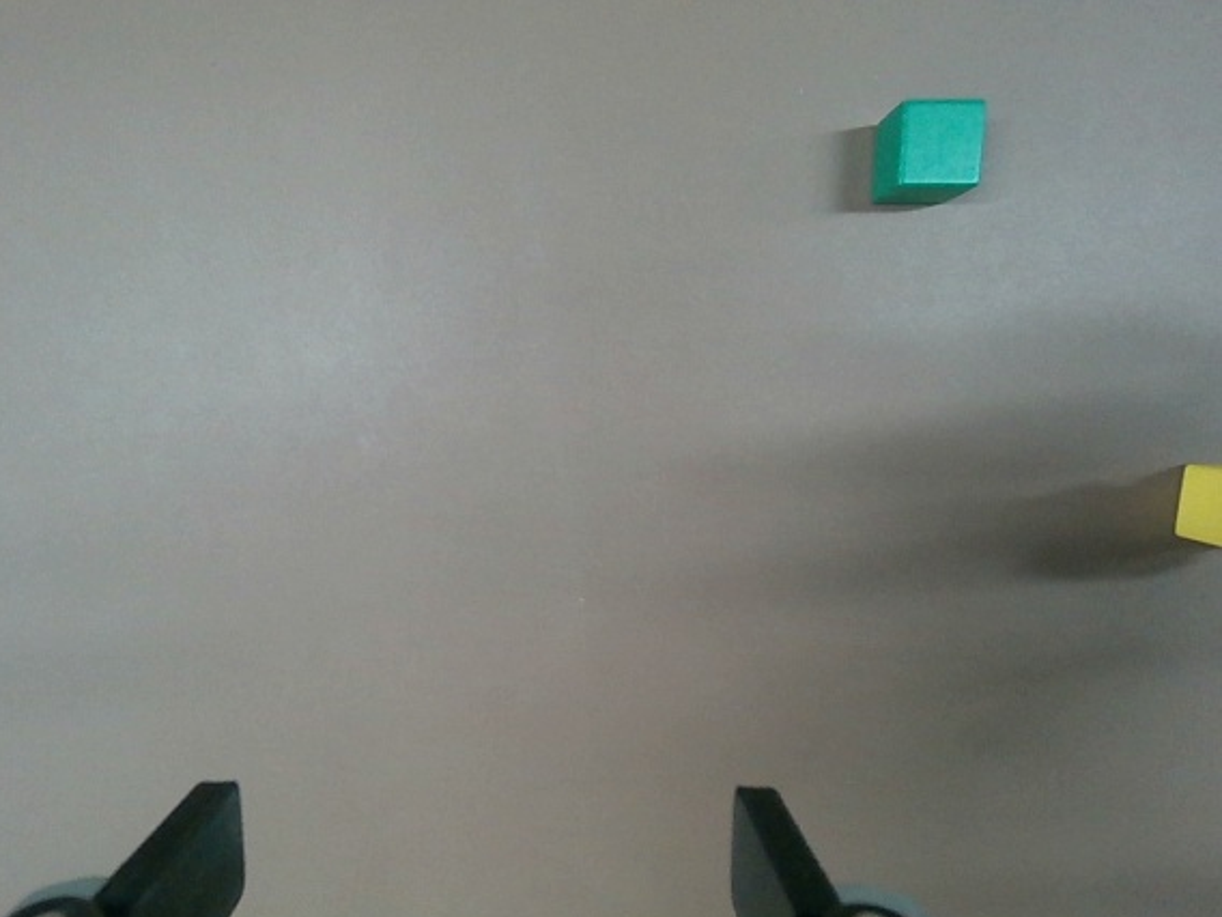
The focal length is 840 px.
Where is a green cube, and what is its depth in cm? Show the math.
Pixel: (926, 151)
Opposite edges: (872, 152), (982, 152)
Apparent size = 982 - 872 = 110 px
Physical size ≈ 6.4 cm
Distance from the camera = focal length × physical size / apparent size = 840 × 6.4 / 110 = 48.9 cm
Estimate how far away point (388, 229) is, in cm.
56.8
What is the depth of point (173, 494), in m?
0.606
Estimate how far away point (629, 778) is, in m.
0.619
